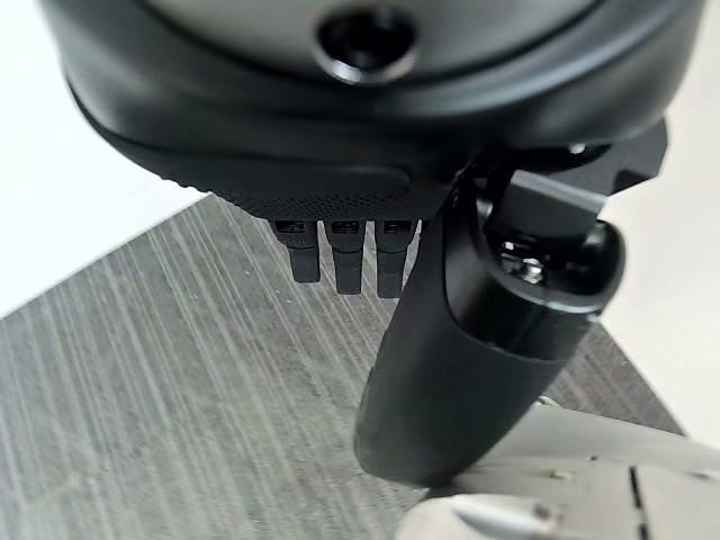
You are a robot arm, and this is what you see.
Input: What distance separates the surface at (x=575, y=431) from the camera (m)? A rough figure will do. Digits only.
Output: 0.14
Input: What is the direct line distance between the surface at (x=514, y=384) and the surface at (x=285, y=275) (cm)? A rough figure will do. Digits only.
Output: 62
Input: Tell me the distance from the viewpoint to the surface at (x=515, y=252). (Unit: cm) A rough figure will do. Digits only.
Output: 7
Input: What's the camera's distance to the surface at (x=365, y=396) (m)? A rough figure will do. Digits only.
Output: 0.12
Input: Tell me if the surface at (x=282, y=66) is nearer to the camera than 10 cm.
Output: Yep
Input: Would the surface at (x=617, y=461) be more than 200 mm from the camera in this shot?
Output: Nope
